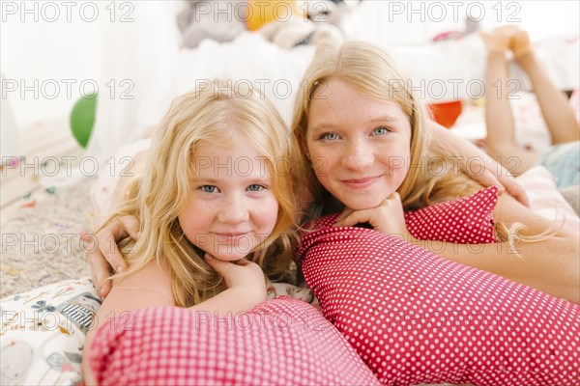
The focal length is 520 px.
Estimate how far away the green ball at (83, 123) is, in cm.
208.0
